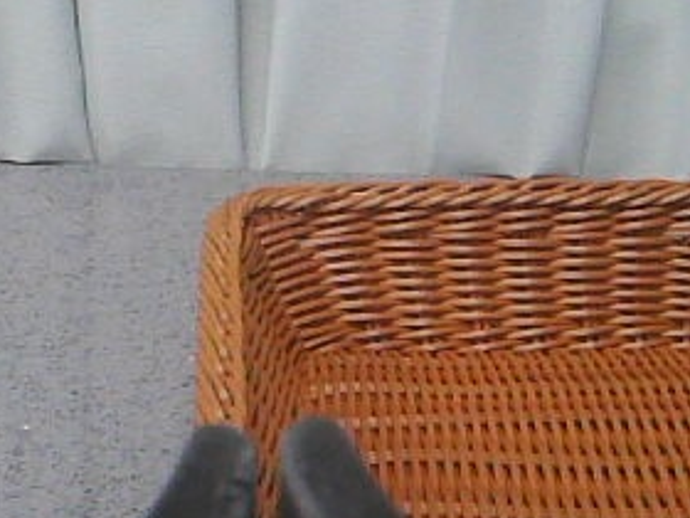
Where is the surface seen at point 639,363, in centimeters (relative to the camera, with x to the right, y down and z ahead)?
(10.9, 3.9, 46.2)

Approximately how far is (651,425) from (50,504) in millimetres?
203

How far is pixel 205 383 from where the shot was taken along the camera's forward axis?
33.5cm

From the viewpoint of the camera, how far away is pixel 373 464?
39.7 centimetres

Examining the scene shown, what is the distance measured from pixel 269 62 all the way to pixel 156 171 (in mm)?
85

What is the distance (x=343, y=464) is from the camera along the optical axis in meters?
0.102

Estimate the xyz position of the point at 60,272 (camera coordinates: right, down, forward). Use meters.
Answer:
(-0.127, 0.006, 0.533)

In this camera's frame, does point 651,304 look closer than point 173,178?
Yes

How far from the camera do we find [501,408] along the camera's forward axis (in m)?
0.429

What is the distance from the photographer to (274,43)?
61.4 centimetres

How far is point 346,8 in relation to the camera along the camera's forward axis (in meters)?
0.605

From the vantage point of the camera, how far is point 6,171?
2.082 ft

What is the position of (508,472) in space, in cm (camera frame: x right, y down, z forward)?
(5.2, 6.9, 39.9)

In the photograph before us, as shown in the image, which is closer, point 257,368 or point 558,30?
point 257,368

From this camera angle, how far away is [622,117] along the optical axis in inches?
25.90

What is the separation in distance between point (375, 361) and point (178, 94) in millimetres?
231

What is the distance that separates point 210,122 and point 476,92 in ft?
0.456

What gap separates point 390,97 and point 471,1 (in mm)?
64

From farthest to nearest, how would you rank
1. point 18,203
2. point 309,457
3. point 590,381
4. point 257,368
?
point 18,203 → point 590,381 → point 257,368 → point 309,457

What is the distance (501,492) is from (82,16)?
13.33 inches

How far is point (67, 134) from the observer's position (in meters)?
0.631

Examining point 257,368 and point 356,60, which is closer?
point 257,368

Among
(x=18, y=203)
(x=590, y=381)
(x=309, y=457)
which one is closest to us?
(x=309, y=457)
